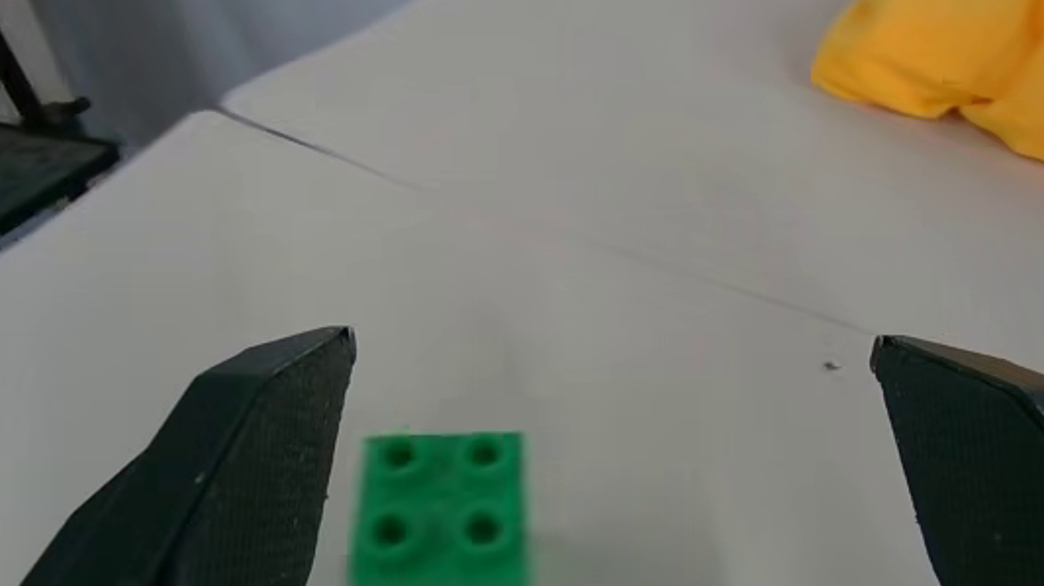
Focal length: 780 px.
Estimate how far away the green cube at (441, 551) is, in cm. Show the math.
Actual span ≈ 2.9 cm
Endpoints: (351, 554), (525, 550)
Span in pixels = √((525 - 351)² + (554 - 550)²) = 174 px
Distance = focal length · actual span / span in pixels = 780 · 2.9 / 174 = 13.0 cm
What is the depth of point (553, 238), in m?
0.259
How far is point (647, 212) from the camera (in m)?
0.269
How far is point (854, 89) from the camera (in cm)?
33.2
